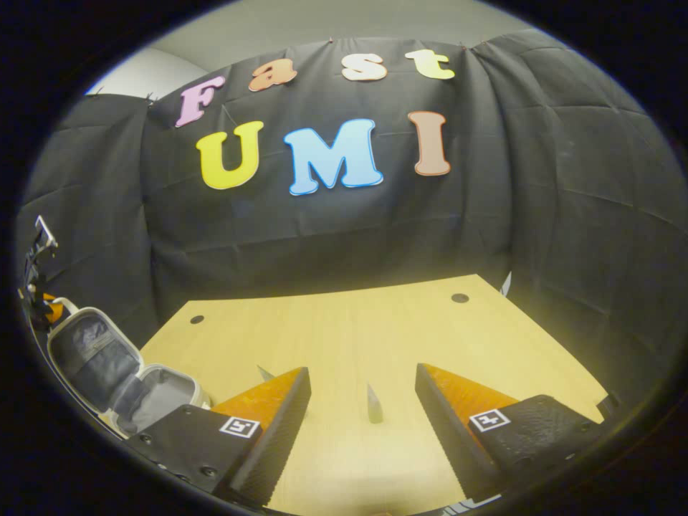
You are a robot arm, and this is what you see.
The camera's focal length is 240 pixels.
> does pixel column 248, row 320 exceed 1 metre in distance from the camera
No
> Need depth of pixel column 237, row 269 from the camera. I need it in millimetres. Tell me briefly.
Measured from the camera, pixel column 237, row 269 is 952 millimetres away.
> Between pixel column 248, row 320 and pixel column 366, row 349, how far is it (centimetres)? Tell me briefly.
distance from pixel column 366, row 349 to pixel column 248, row 320 is roughly 35.0 centimetres
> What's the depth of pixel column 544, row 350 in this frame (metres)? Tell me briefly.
Pixel column 544, row 350 is at a depth of 0.316 metres.
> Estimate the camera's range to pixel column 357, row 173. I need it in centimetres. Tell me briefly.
The camera sees pixel column 357, row 173 at a depth of 87.8 centimetres.
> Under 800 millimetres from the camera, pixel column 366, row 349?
Yes
